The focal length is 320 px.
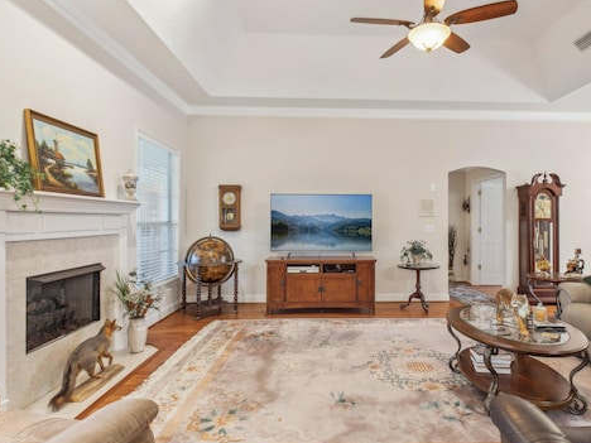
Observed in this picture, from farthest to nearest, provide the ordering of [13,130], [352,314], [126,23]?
[352,314] → [126,23] → [13,130]

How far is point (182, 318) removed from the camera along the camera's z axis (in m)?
4.38

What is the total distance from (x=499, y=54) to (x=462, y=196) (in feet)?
10.5

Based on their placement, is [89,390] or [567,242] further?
[567,242]

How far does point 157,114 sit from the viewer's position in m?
4.30

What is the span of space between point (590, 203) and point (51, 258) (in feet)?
22.3

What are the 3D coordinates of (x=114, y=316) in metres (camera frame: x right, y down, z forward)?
(-1.70, 0.91, 3.32)

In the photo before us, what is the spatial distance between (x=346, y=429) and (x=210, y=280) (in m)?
2.97

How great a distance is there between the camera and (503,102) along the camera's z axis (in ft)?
14.1

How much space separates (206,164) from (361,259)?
277cm

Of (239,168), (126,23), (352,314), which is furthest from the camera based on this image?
(239,168)

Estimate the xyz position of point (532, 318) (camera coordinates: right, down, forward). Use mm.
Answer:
(1687, 694, 2058)

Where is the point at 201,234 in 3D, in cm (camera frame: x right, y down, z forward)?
(-139, 20, 515)

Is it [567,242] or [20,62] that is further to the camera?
[567,242]

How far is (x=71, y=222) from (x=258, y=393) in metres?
1.96

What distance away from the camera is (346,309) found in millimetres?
4531

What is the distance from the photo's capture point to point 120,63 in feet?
11.3

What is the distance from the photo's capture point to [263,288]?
5.04 meters

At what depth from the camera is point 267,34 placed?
435 cm

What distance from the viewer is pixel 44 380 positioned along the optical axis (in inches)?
101

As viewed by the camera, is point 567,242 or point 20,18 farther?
point 567,242

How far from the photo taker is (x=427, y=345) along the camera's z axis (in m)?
3.07

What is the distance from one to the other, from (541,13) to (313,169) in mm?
3417
